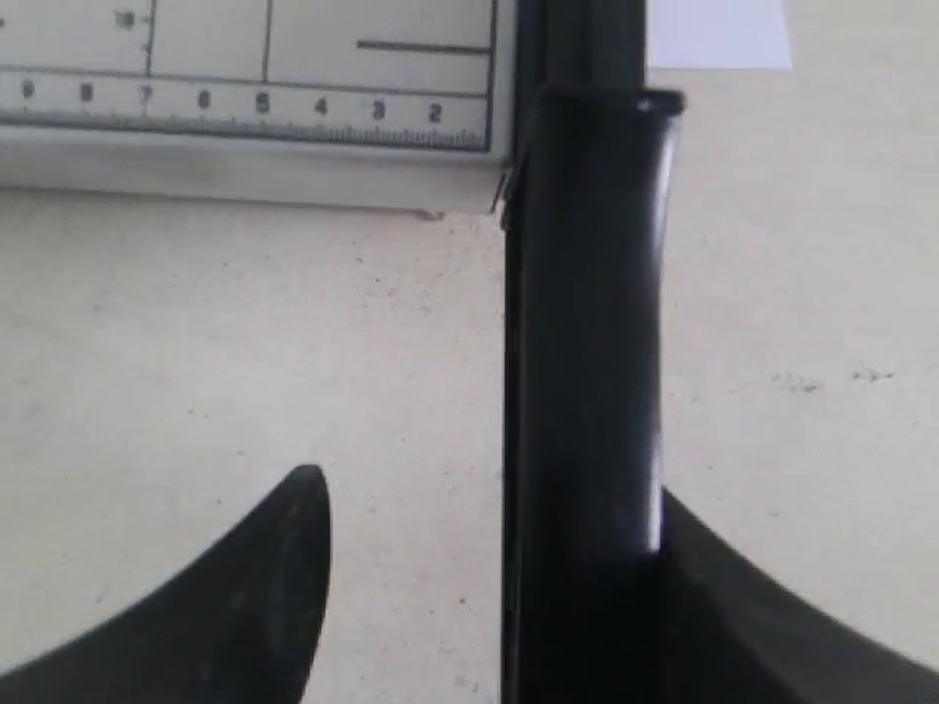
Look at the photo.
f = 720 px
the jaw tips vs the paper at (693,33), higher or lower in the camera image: Lower.
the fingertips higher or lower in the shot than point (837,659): Higher.
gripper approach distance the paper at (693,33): 0.079 meters.
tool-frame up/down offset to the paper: 0.076 meters up.
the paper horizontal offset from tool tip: 0.054 meters right.
